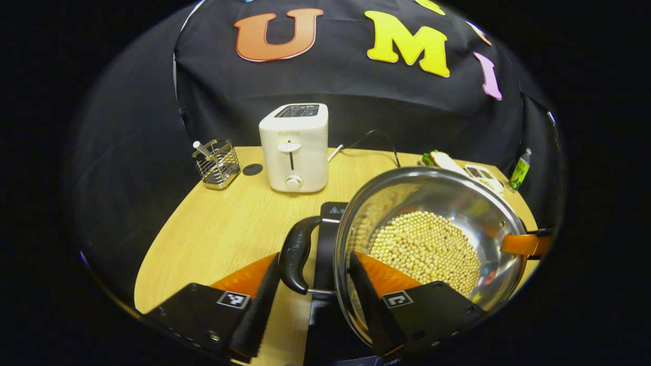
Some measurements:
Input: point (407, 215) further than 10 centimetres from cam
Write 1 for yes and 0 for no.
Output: 1
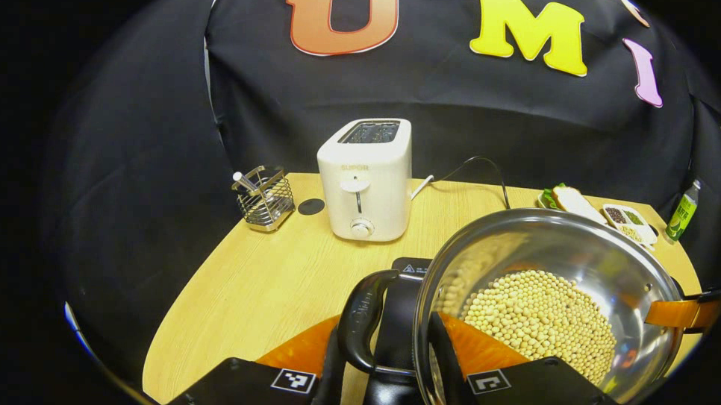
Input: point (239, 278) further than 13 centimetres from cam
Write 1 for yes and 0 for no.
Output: 1
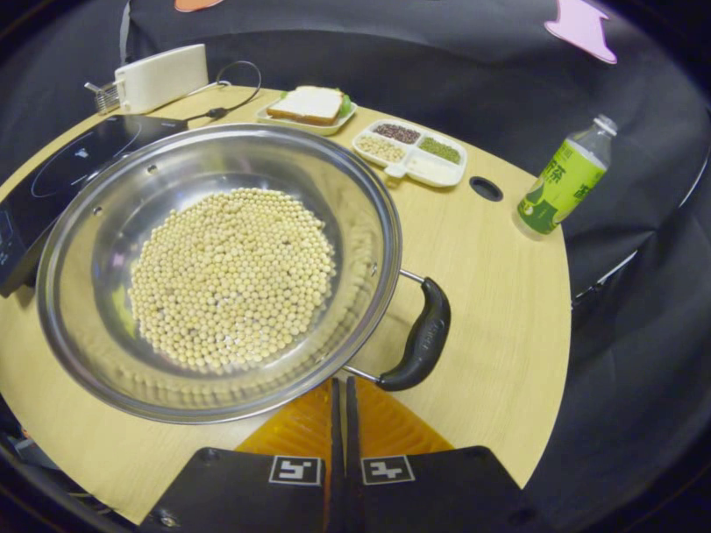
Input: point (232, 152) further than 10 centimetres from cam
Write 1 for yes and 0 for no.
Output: 1
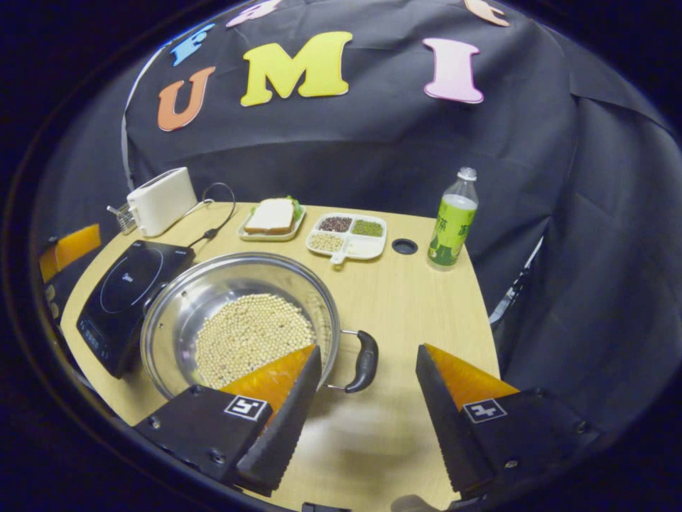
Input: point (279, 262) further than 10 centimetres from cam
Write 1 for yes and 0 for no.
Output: 1
